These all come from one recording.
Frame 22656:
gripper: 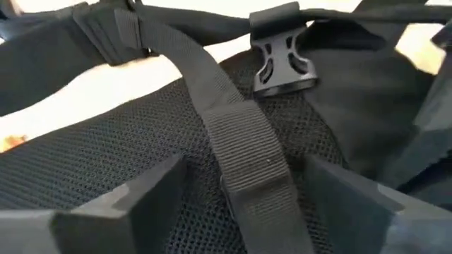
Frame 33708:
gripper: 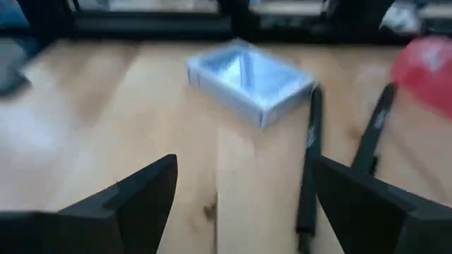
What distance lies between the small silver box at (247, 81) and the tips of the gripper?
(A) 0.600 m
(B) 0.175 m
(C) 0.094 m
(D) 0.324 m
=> C
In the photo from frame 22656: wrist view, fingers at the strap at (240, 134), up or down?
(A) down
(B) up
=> B
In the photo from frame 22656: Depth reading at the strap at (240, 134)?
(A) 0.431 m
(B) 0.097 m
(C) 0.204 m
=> B
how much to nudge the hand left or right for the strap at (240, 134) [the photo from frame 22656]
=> 0.004 m left
